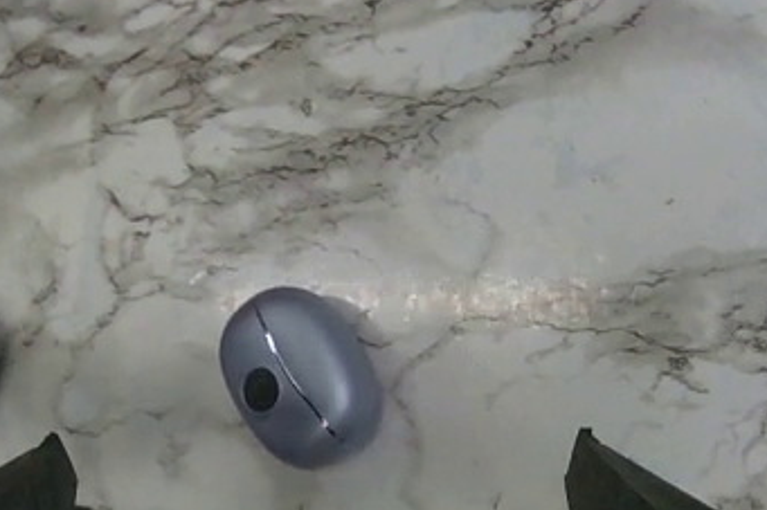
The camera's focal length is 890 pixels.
Does the direction the gripper faces take it within 5 centimeters of the marble at pixel (653, 113)?
[A] Yes
[B] No
=> B
What's the approach distance from the fingertips to the marble at pixel (653, 113)?
[A] 7.3 centimeters
[B] 10.4 centimeters
[C] 14.9 centimeters
[D] 5.1 centimeters
=> C
